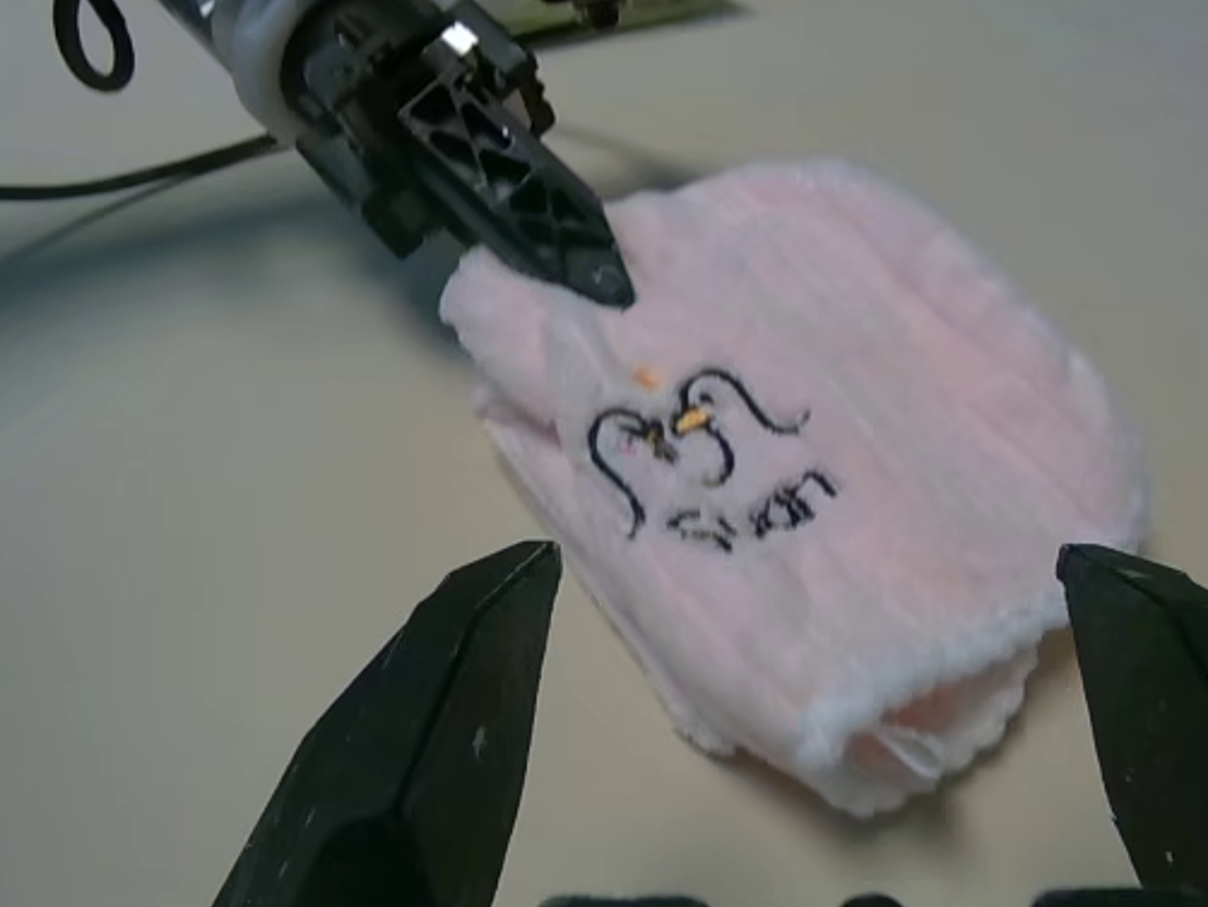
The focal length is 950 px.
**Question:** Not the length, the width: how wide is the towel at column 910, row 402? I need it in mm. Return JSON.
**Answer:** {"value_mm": 139}

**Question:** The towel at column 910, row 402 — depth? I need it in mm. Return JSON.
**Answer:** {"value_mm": 238}

